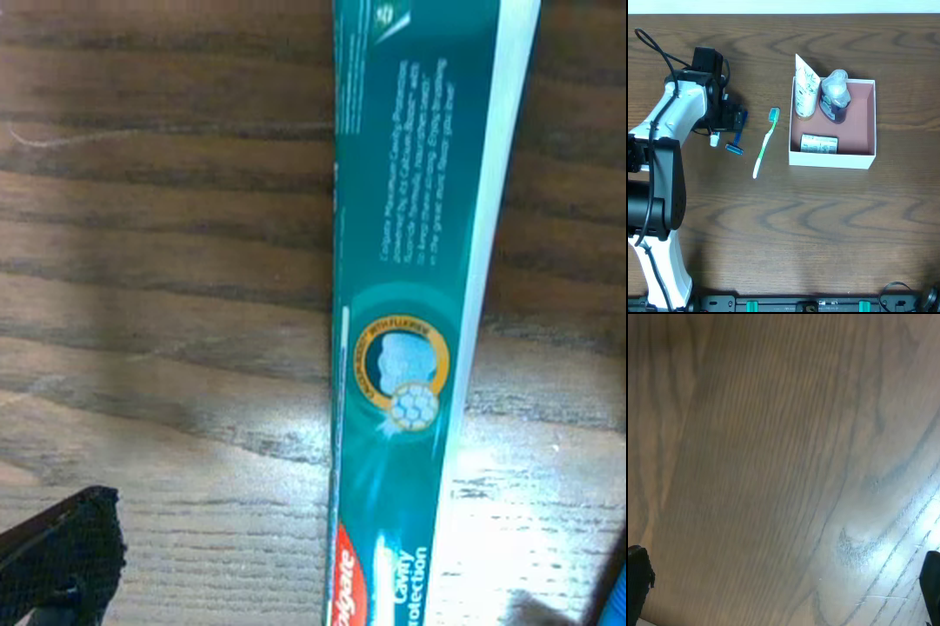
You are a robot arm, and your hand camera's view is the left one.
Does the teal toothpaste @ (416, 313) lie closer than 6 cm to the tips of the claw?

yes

